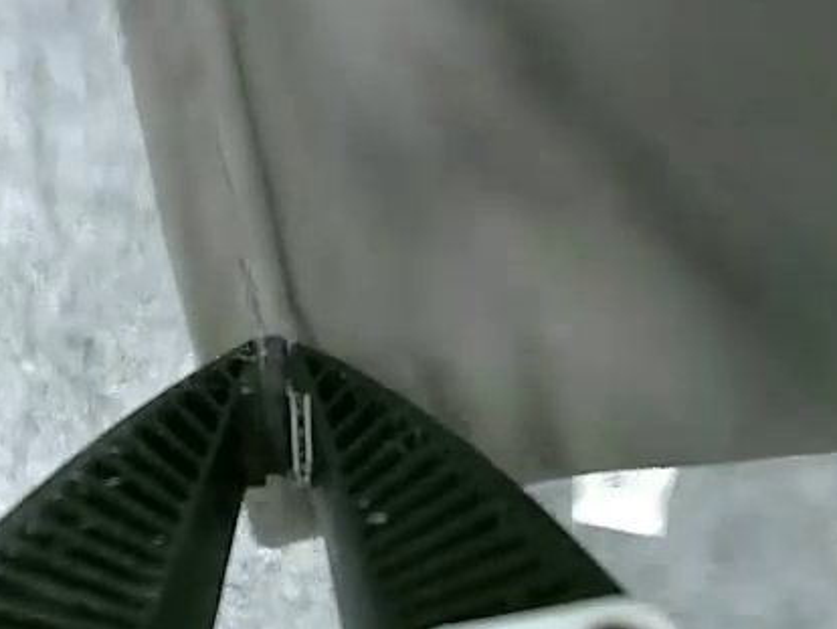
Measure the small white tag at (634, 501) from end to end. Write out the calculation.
Real size ~ 1.8 cm
Edges: (573, 501), (668, 501)
Size in pixels = 668 - 573 = 95 px
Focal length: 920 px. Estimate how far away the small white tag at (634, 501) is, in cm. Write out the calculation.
Depth = focal length * real size / size in pixels = 920 * 1.8 / 95 = 17.4 cm
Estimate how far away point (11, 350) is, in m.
0.17
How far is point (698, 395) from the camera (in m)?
0.15
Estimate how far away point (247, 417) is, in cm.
11.6
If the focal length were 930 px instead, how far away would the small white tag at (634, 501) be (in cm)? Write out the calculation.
Depth = focal length * real size / size in pixels = 930 * 1.8 / 95 = 17.6 cm
